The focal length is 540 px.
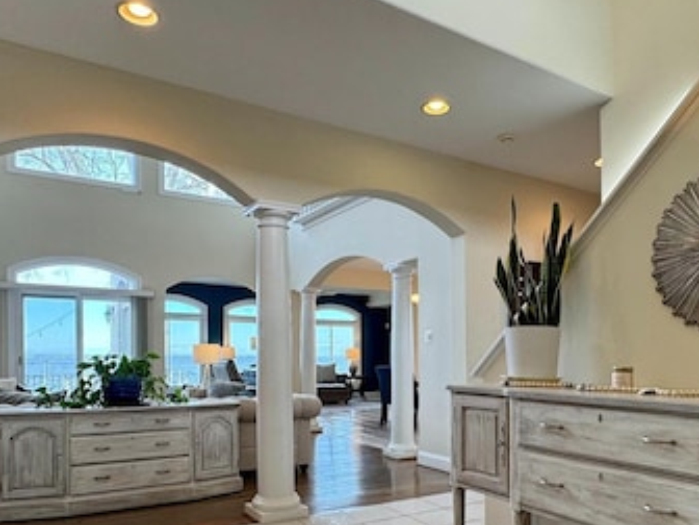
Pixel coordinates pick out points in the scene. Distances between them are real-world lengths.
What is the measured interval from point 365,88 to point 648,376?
93.0 inches

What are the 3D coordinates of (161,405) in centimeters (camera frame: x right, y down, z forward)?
(-157, 124, 457)

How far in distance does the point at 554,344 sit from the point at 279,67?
2.20m

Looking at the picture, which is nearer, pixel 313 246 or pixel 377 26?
pixel 377 26

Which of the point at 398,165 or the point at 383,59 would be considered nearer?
the point at 383,59

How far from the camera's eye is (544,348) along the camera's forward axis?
2.30m

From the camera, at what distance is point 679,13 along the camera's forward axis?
3087mm

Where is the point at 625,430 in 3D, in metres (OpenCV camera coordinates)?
(0.89, 0.54, 1.60)

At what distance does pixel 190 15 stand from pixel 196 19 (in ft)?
0.13

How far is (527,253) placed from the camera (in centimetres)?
527

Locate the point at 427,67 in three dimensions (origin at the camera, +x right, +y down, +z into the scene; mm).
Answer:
(469, -1076, 3230)

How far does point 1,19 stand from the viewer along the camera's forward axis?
3032 millimetres

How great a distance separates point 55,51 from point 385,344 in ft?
39.1

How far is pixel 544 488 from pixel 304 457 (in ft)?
12.4

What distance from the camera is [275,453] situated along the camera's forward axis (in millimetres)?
3712

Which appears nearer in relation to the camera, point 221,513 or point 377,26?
point 377,26

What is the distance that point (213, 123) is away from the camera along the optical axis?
3.73 meters

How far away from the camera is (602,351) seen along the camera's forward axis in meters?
2.37

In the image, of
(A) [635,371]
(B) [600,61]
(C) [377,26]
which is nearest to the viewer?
(A) [635,371]

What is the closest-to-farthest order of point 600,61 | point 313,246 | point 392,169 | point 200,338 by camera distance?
point 600,61
point 392,169
point 313,246
point 200,338

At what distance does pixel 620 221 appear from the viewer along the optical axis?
2378 mm

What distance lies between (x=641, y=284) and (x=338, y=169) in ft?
7.92

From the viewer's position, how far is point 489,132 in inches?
162
